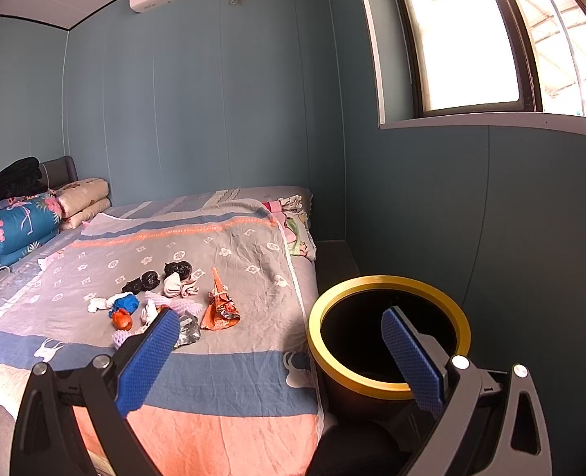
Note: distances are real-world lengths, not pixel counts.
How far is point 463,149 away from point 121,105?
2406mm

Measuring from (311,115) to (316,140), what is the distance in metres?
0.19

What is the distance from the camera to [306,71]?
1542 millimetres

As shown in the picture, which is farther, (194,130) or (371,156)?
(194,130)

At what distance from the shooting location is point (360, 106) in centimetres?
118.8

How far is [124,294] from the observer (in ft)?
1.82

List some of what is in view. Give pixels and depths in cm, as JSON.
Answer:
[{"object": "bin", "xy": [391, 299], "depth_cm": 47.1}]

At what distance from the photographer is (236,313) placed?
49.2 centimetres

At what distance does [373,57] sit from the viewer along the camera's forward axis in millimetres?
834

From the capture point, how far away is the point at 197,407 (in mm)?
289

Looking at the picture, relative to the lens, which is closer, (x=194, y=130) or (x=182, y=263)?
(x=182, y=263)

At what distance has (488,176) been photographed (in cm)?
35.6

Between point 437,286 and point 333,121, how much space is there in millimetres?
1475

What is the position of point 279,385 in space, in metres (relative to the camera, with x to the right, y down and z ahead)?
(-0.019, 0.224, 0.336)

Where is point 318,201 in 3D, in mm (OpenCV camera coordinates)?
(195, -277, 1911)

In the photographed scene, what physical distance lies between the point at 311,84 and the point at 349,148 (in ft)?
1.87

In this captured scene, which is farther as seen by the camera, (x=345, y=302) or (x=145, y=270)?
(x=145, y=270)

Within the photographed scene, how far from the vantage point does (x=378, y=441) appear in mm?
251
